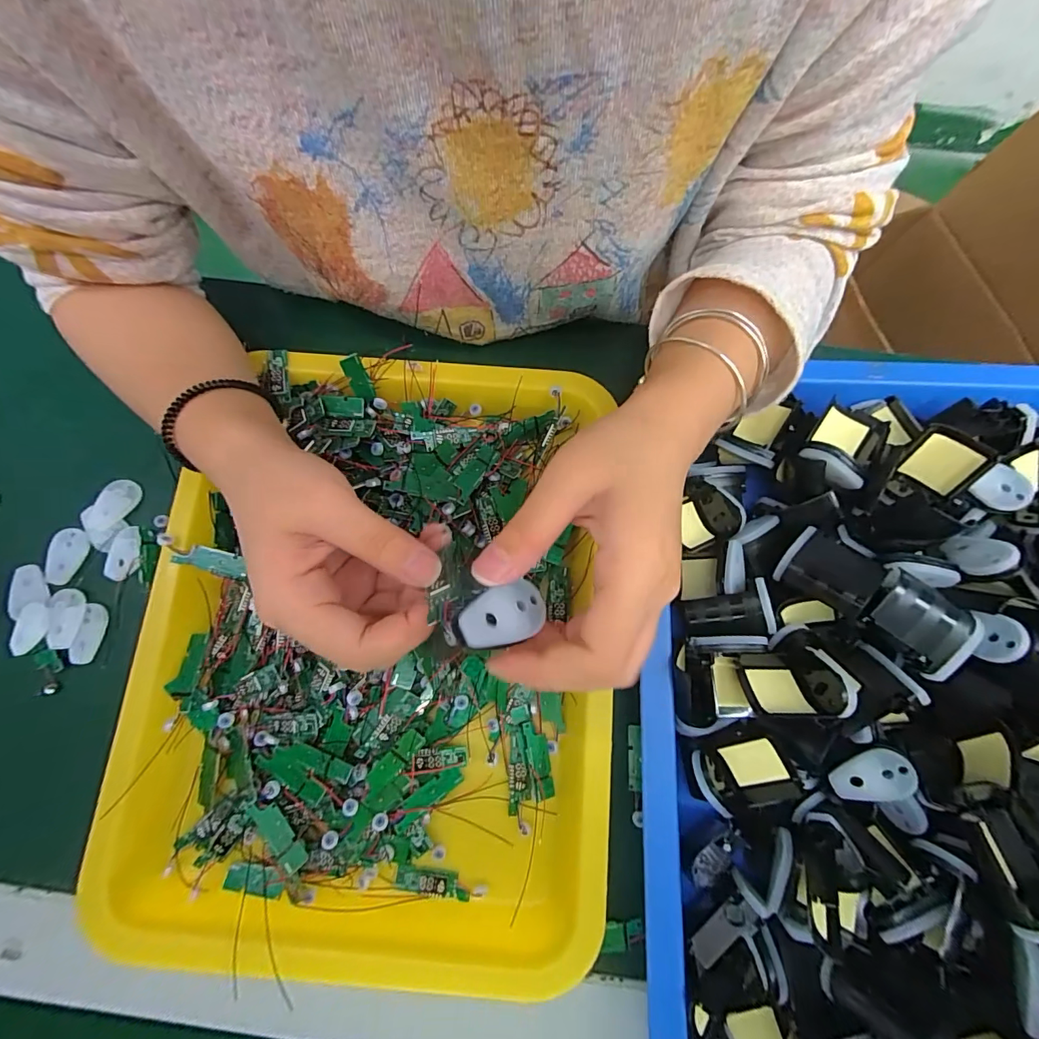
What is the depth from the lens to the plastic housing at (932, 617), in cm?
20.9
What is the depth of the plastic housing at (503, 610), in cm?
15.9
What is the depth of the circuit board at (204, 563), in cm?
25.7
